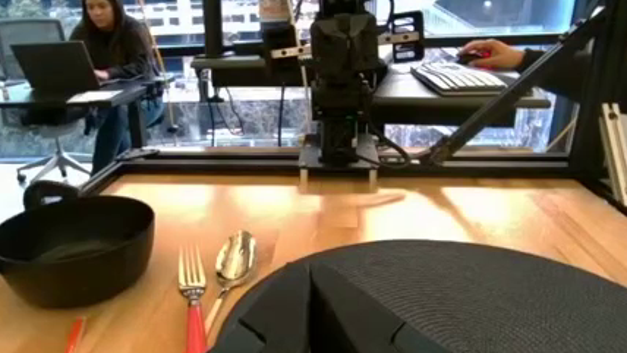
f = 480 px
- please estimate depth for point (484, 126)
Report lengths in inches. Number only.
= 31.0
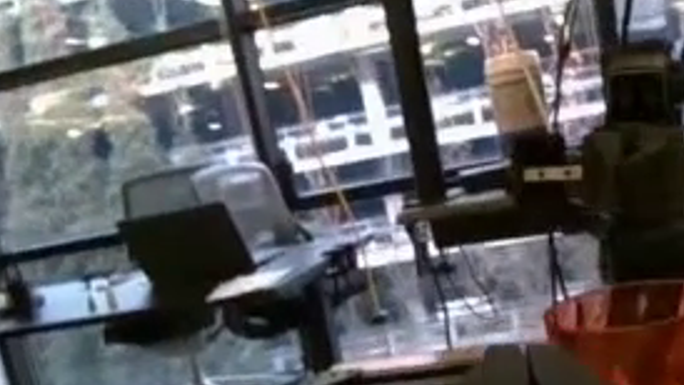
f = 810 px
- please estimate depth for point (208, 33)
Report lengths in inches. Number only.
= 144.1
